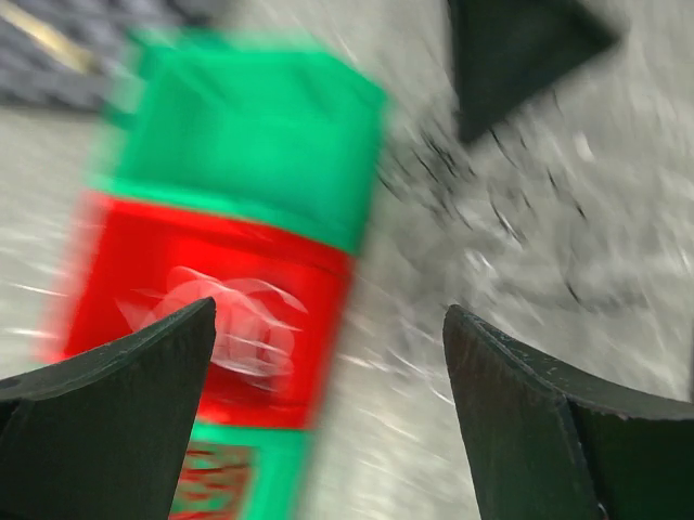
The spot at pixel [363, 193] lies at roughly 12.1 inches from the camera.
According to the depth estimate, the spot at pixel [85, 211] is 15.1 inches from the camera.
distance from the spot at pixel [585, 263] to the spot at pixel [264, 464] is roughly 9.4 inches
